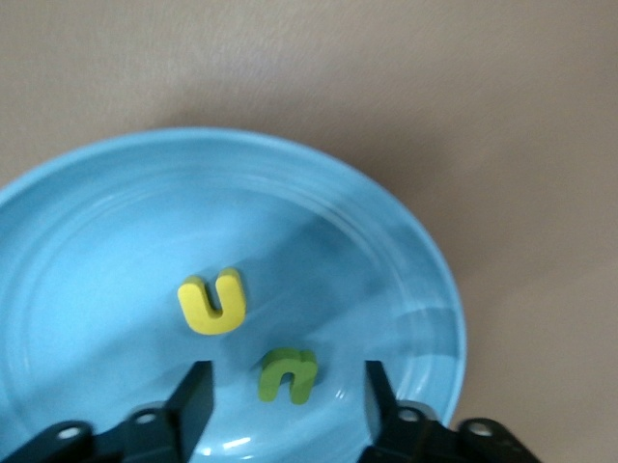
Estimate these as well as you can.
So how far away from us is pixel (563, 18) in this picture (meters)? Close to 0.142 m.
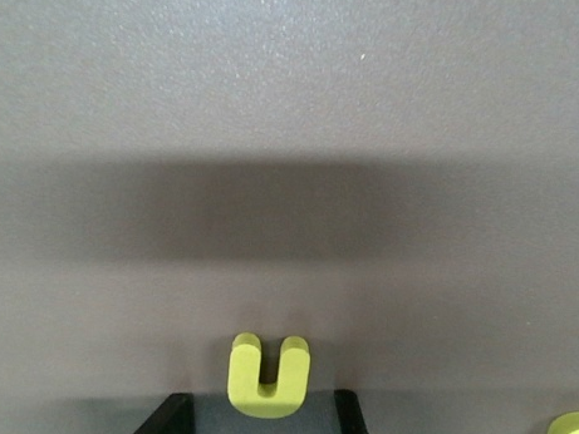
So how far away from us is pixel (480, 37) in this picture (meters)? Close to 0.129 m.
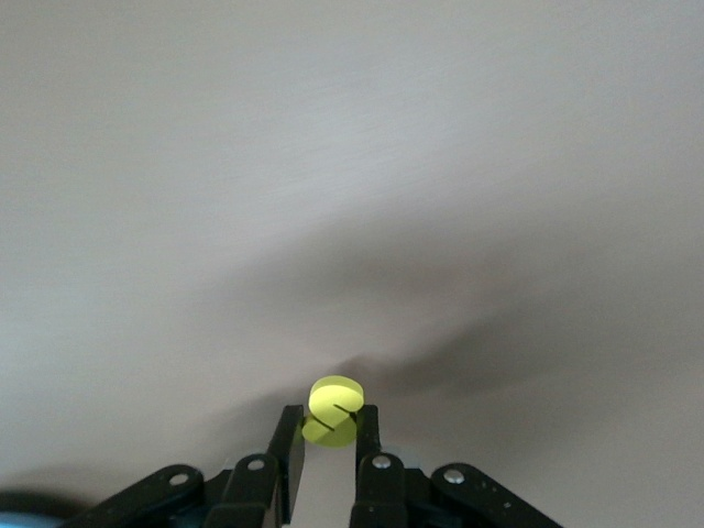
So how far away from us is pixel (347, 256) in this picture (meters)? Close to 0.181 m.
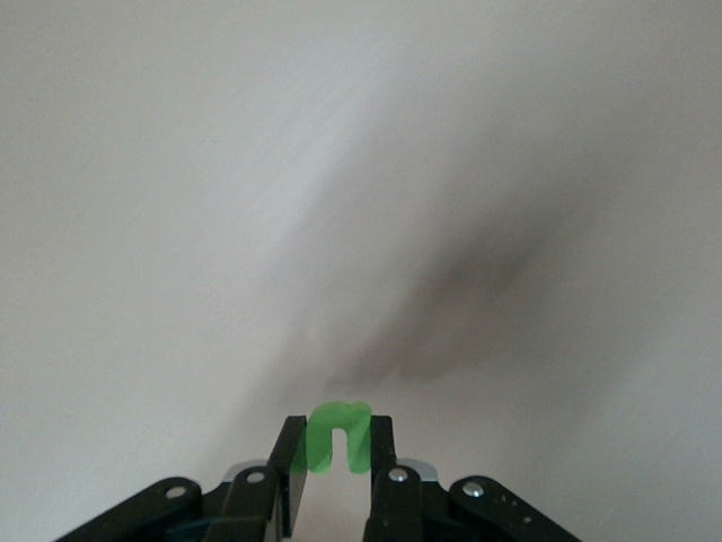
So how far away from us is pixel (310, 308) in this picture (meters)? Close to 0.207 m.
